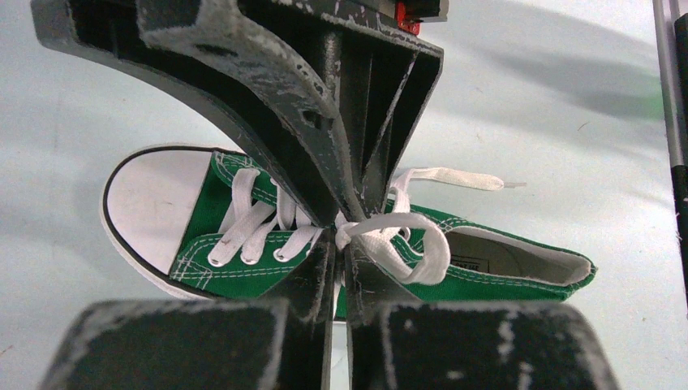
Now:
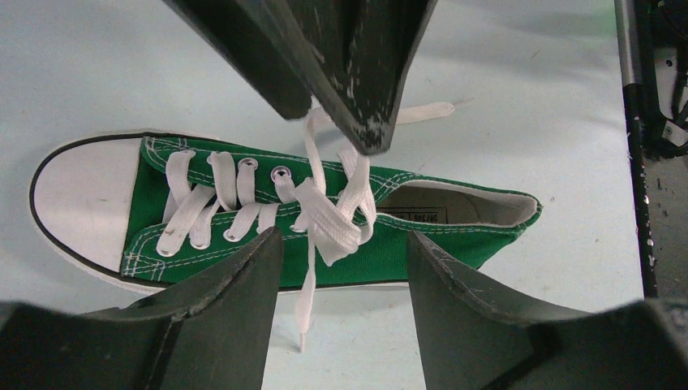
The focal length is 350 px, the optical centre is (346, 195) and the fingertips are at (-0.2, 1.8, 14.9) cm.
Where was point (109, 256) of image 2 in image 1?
[162, 257]
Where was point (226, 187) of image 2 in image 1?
[286, 207]
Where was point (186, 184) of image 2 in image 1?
[248, 199]
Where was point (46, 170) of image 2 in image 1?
[125, 169]
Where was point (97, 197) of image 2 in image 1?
[164, 200]
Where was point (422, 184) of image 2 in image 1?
[472, 231]
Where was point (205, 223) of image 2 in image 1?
[260, 239]
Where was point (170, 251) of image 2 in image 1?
[221, 261]
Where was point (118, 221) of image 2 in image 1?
[178, 225]
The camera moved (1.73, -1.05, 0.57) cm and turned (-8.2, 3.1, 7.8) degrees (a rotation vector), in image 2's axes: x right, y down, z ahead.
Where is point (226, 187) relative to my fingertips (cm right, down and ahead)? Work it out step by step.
Match in image 1: (286, 207)
Lens distortion: small
Without the rotation = (286, 207) rotated by (8.2, -3.1, -7.8) degrees = (265, 166)
Parallax in x = 265 - 226 = 39 px
Pixels from centre = 265 - 346 = -81 px
Depth = (focal length * move right - pixels from centre * move ahead) / parallax = (350 * 1.73 - (-81) * 0.57) / 39 = (605.5 - (-46.17)) / 39 = 651.67 / 39 = 16.7 cm
Right of the camera = (x - centre x) * depth / focal length = (226 - 346) * 16.7 / 350 = -5.7 cm
Down from the camera = (y - centre y) * depth / focal length = (187 - 195) * 16.7 / 350 = -0.4 cm
From the fingertips = (right, down, depth) - fingertips = (-5.7, -0.4, 16.7) - (-0.2, 1.8, 14.9) = (-5.5, -2.2, 1.8) cm
If I closed now, would that point be between the fingertips? no
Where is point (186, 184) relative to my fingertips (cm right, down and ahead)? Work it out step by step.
Match in image 1: (248, 199)
Lens distortion: small
Without the rotation = (248, 199) rotated by (8.2, -3.1, -7.8) degrees = (225, 163)
Parallax in x = 225 - 186 = 39 px
Pixels from centre = 225 - 346 = -121 px
Depth = (focal length * move right - pixels from centre * move ahead) / parallax = (350 * 1.73 - (-121) * 0.57) / 39 = (605.5 - (-68.97)) / 39 = 674.47 / 39 = 17.3 cm
Right of the camera = (x - centre x) * depth / focal length = (186 - 346) * 17.3 / 350 = -7.9 cm
Down from the camera = (y - centre y) * depth / focal length = (184 - 195) * 17.3 / 350 = -0.5 cm
From the fingertips = (right, down, depth) - fingertips = (-7.9, -0.5, 17.3) - (-0.2, 1.8, 14.9) = (-7.7, -2.3, 2.4) cm
If I closed now, would that point be between the fingertips? no
